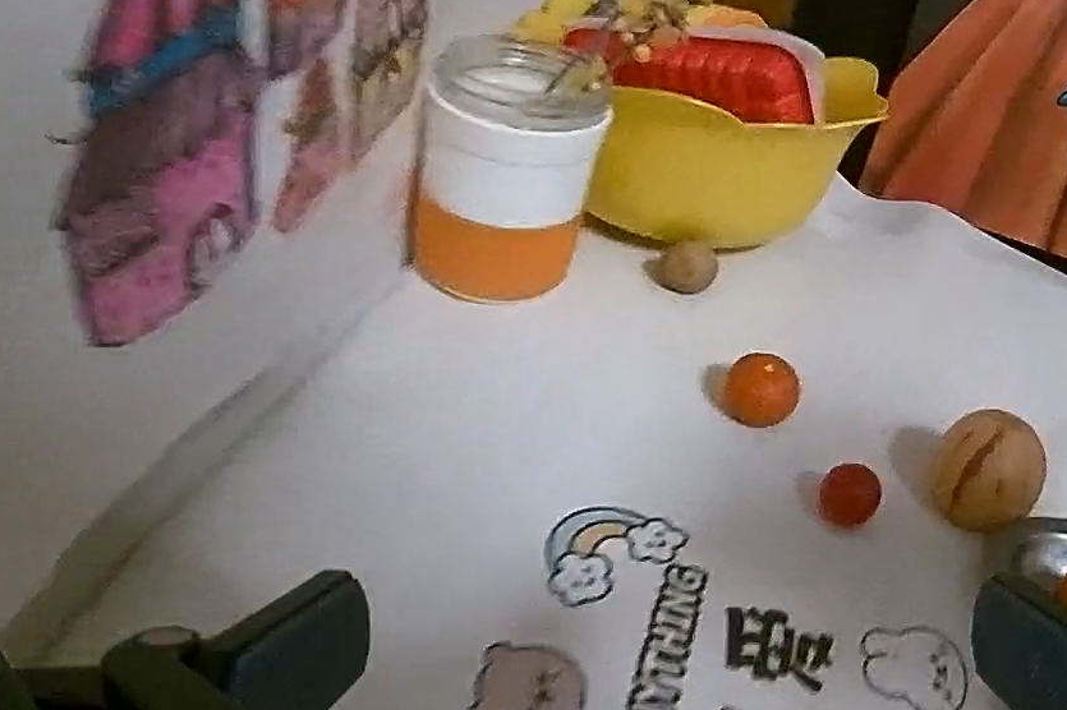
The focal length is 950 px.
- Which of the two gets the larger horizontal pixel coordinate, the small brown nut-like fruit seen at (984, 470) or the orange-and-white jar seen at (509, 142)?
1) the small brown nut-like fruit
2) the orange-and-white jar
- 1
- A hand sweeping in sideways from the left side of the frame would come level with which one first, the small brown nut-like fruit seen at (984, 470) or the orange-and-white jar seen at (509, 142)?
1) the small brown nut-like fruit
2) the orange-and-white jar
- 2
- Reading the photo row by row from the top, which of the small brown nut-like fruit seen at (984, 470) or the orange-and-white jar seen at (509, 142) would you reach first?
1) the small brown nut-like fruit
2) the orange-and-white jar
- 2
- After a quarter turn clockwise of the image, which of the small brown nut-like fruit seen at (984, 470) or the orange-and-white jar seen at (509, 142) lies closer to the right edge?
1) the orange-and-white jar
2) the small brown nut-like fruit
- 1
